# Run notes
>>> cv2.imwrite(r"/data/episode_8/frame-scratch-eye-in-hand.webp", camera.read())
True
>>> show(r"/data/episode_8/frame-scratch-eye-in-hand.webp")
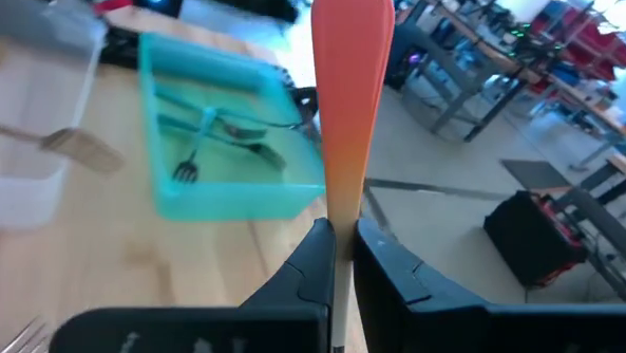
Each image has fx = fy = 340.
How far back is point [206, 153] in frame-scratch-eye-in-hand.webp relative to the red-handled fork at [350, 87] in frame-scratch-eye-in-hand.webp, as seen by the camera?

The camera's distance to point [206, 153] in frame-scratch-eye-in-hand.webp is greater than its distance to the red-handled fork at [350, 87] in frame-scratch-eye-in-hand.webp by 0.34 metres.

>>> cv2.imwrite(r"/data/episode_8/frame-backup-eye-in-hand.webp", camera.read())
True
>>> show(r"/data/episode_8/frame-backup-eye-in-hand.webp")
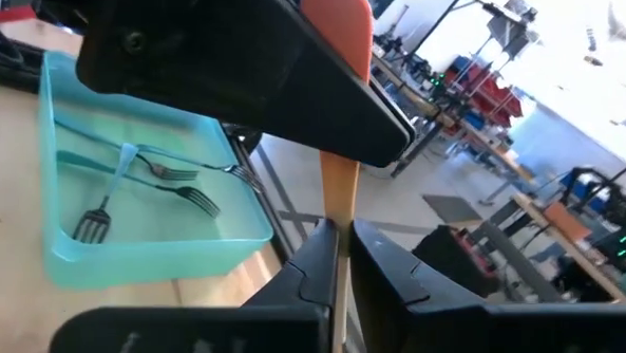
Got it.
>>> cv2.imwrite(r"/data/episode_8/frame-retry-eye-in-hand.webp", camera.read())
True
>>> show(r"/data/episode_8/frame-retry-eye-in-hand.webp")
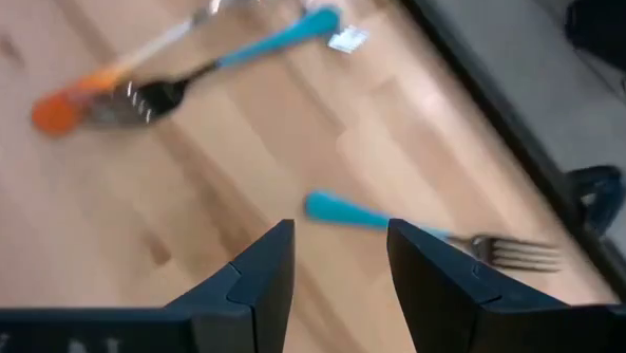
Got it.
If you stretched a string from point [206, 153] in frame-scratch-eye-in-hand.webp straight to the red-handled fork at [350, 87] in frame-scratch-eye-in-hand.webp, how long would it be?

Taking depth into account, point [206, 153] in frame-scratch-eye-in-hand.webp and the red-handled fork at [350, 87] in frame-scratch-eye-in-hand.webp are 0.37 metres apart.

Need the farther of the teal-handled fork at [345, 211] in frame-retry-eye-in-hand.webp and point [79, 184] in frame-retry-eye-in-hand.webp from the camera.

Of the teal-handled fork at [345, 211] in frame-retry-eye-in-hand.webp and point [79, 184] in frame-retry-eye-in-hand.webp, the one farther from the camera is the teal-handled fork at [345, 211] in frame-retry-eye-in-hand.webp.

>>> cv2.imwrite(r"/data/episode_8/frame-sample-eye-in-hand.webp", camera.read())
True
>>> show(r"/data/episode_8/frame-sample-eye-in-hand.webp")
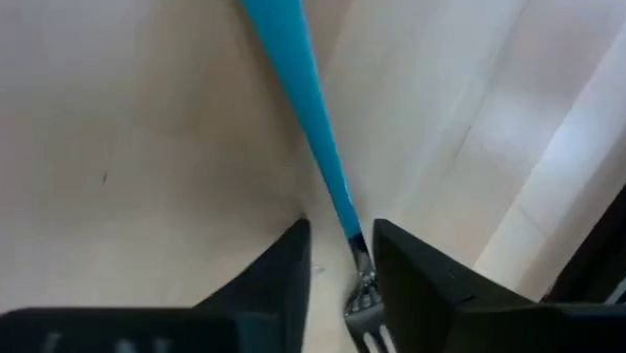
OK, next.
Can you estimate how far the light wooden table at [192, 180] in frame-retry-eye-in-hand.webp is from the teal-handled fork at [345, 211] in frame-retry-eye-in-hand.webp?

Measured point to point, the teal-handled fork at [345, 211] in frame-retry-eye-in-hand.webp and the light wooden table at [192, 180] in frame-retry-eye-in-hand.webp are 0.10 metres apart.

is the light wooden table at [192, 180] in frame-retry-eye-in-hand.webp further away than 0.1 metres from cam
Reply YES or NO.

YES.

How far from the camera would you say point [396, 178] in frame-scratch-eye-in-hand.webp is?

Measured from the camera, point [396, 178] in frame-scratch-eye-in-hand.webp is 2.37 metres away.

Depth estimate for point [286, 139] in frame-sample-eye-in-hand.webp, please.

Relative to the camera, point [286, 139] in frame-sample-eye-in-hand.webp sits at a depth of 0.09 metres.

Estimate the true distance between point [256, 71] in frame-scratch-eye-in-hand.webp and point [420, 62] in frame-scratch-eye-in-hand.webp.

The actual distance between point [256, 71] in frame-scratch-eye-in-hand.webp and point [420, 62] in frame-scratch-eye-in-hand.webp is close to 3.37 metres.

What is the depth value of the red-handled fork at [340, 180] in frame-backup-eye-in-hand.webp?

In camera coordinates, the red-handled fork at [340, 180] in frame-backup-eye-in-hand.webp has a depth of 0.10 metres.

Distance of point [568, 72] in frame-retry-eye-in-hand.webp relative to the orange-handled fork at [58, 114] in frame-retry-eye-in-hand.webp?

The orange-handled fork at [58, 114] in frame-retry-eye-in-hand.webp and point [568, 72] in frame-retry-eye-in-hand.webp are 2.23 metres apart.

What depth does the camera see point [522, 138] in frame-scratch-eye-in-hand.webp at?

The estimated depth of point [522, 138] in frame-scratch-eye-in-hand.webp from the camera is 4.53 metres.

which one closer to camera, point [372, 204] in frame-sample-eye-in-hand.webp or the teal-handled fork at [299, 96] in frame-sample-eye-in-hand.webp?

Looking at point [372, 204] in frame-sample-eye-in-hand.webp and the teal-handled fork at [299, 96] in frame-sample-eye-in-hand.webp, the camera sits closer to the teal-handled fork at [299, 96] in frame-sample-eye-in-hand.webp.

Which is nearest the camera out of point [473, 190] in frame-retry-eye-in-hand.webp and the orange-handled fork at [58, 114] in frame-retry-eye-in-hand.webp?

Of the orange-handled fork at [58, 114] in frame-retry-eye-in-hand.webp and point [473, 190] in frame-retry-eye-in-hand.webp, the one nearer the lens is the orange-handled fork at [58, 114] in frame-retry-eye-in-hand.webp.

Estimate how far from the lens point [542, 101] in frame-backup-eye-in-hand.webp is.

Point [542, 101] in frame-backup-eye-in-hand.webp sits 4.76 metres from the camera.

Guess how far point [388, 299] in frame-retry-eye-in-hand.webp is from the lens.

Point [388, 299] in frame-retry-eye-in-hand.webp is at a depth of 0.24 metres.

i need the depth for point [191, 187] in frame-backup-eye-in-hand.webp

The camera sees point [191, 187] in frame-backup-eye-in-hand.webp at a depth of 0.41 metres.

